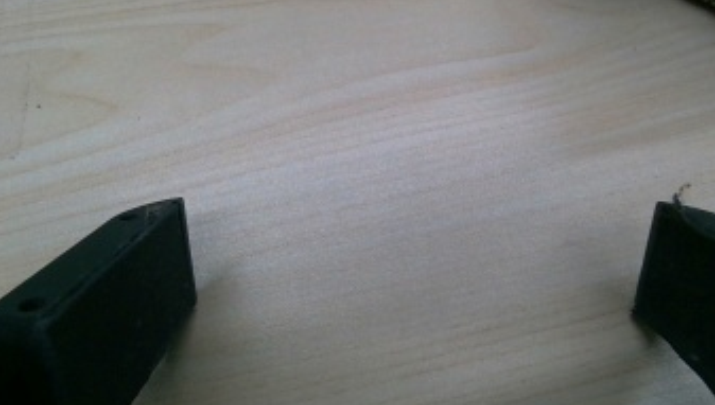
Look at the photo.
A straight line from the surface at column 707, row 7 to the surface at column 709, row 13 would be 0.003 m long.
A straight line from the surface at column 321, row 1 to the surface at column 609, row 372 would be 0.120 m long.
A straight line from the surface at column 643, row 5 to the surface at column 134, row 162 would be 0.149 m long.
Given the surface at column 321, row 1 and the surface at column 134, row 162, the farther one from the lens is the surface at column 321, row 1.
